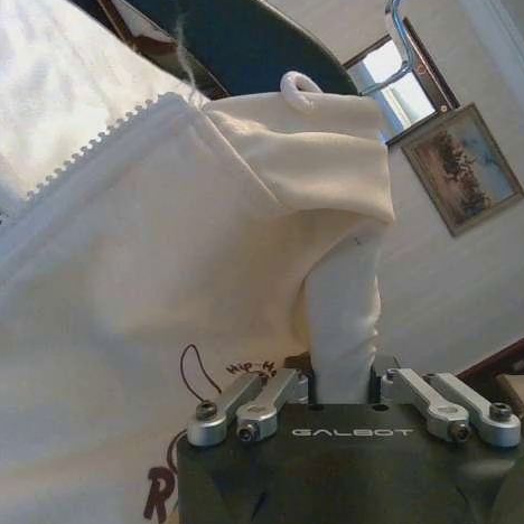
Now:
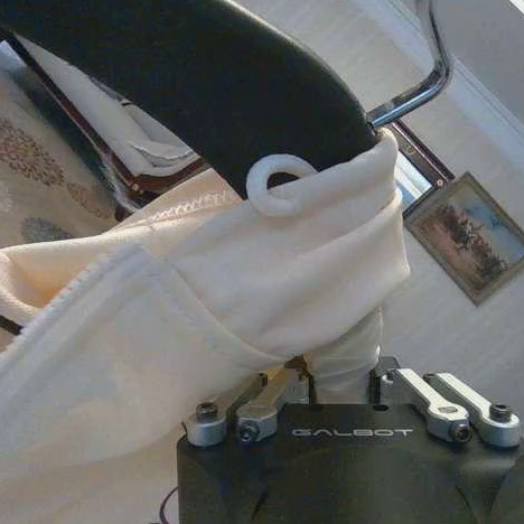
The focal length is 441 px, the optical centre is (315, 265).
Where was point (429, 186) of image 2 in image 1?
[432, 110]
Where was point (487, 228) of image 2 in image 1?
[479, 164]
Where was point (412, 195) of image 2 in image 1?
[416, 115]
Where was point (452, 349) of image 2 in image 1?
[422, 276]
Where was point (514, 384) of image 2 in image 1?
[473, 317]
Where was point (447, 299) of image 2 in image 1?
[427, 227]
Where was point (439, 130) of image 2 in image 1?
[453, 55]
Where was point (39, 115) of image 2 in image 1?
out of view
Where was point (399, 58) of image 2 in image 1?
out of view
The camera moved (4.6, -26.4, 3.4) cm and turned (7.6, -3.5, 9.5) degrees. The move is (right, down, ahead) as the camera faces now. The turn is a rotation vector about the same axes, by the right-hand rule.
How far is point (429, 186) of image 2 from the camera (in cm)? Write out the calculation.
Same point in image 1: (432, 110)
Lens distortion: small
Corrected for the turn = (432, 110) rotated by (-7.6, 3.5, -9.5) degrees = (434, 152)
Parallax in y = 152 - 186 = -34 px
Pixels from centre = 152 - 265 = -113 px
Depth = (focal length * move down - pixels from centre * move ahead) / parallax = (441 * (-26.4) - (-113) * 3.4) / (-34) = (-11642.4 - (-384.2)) / (-34) = -11258.2 / (-34) = 331.1 cm
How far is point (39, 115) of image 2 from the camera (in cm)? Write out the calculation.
Same point in image 1: out of view, so can't triangulate
Depth: about 306.1 cm
